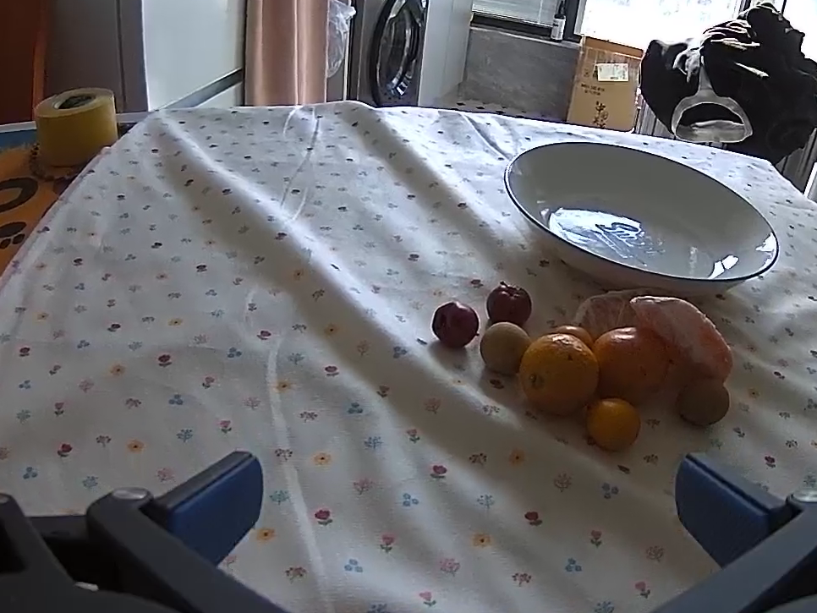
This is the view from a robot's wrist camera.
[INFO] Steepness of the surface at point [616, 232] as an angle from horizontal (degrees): 1
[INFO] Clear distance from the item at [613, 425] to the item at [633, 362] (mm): 14
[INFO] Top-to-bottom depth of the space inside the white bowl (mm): 33
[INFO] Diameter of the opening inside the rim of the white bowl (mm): 194
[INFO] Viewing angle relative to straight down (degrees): 53
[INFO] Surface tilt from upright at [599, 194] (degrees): 66
